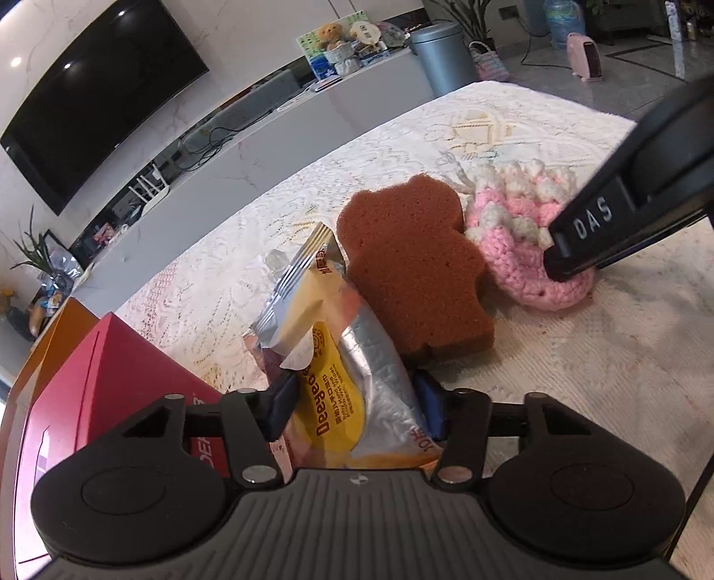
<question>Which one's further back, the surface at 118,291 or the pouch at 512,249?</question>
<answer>the surface at 118,291</answer>
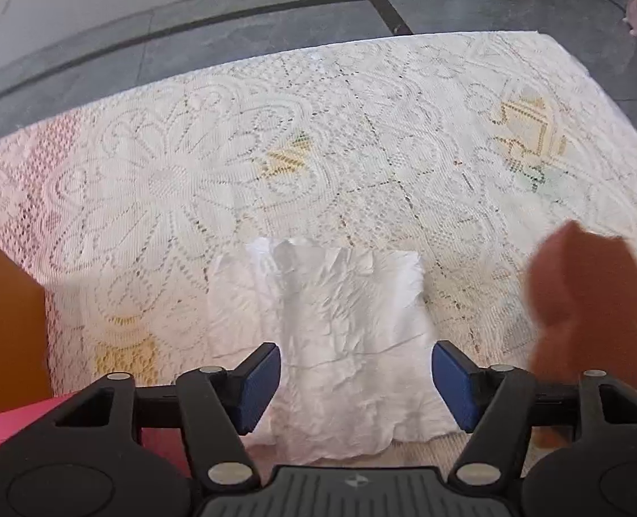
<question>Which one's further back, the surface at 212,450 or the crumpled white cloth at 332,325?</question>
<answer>the crumpled white cloth at 332,325</answer>
